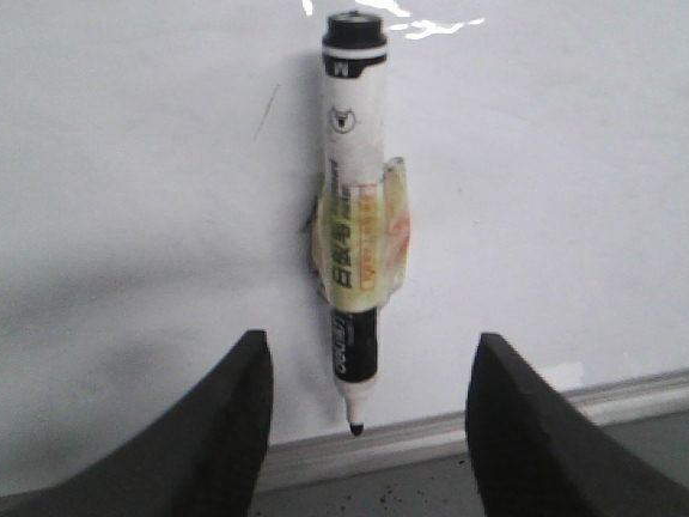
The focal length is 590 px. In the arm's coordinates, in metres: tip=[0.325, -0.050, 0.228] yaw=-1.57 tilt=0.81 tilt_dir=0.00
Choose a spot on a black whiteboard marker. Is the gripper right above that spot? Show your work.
Black whiteboard marker: at (353, 242)
Spot straight below the gripper: (362, 421)
Error right in the picture ≈ -0.005 m
Error up in the picture ≈ 0.039 m
Picture right, in the arm's axes = (cos(yaw), sin(yaw)) = (cos(-1.57), sin(-1.57)) = (0.001, -1.000)
Picture up, in the arm's axes = (-sin(yaw), cos(yaw)) = (1.000, 0.001)
Move = error right × picture right + error up × picture up = -0.005 × (0.001, -1.000) + 0.039 × (1.000, 0.001) = (0.039, 0.005) m
Target = tip + move = (0.325, -0.050) + (0.039, 0.005) = (0.364, -0.045) m
Distance to move = √(0.039² + 0.005²) = 0.039 m
Lined up (within 0.02 m)? 0.039 ≥ 0.02, so no
